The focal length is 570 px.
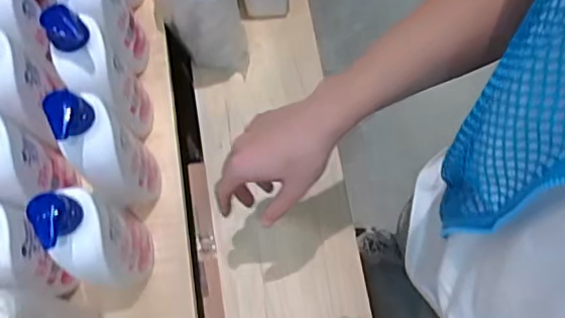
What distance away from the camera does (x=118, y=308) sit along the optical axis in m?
0.661

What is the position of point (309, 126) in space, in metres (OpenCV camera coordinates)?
(0.025, -0.030, 0.520)

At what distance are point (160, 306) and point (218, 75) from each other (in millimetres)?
379

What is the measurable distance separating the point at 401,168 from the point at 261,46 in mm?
782

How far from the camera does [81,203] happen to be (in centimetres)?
51.3

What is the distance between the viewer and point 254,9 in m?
0.976

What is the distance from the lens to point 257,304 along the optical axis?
78.8cm

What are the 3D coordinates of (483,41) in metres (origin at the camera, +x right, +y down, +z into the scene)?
(0.169, -0.098, 0.469)

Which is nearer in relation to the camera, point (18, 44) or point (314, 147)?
point (314, 147)

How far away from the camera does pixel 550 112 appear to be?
0.289 m

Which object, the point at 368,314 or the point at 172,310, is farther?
the point at 368,314

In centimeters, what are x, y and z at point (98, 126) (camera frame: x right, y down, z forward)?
(-17.4, -3.1, 54.7)

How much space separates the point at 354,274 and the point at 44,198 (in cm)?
44.8

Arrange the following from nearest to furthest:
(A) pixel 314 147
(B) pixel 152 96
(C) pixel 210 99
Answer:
(A) pixel 314 147
(B) pixel 152 96
(C) pixel 210 99

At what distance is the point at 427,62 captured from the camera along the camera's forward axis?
1.574 feet

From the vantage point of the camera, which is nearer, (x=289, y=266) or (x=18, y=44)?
(x=18, y=44)

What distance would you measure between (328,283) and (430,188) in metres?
0.264

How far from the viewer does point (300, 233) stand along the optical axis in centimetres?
80.8

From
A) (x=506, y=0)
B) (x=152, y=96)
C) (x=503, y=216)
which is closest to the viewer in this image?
(x=503, y=216)

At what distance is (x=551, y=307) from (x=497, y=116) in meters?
0.117

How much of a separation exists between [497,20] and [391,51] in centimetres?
8.9

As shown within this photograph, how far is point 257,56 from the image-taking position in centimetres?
90.8

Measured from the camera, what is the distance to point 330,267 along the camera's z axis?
31.39 inches
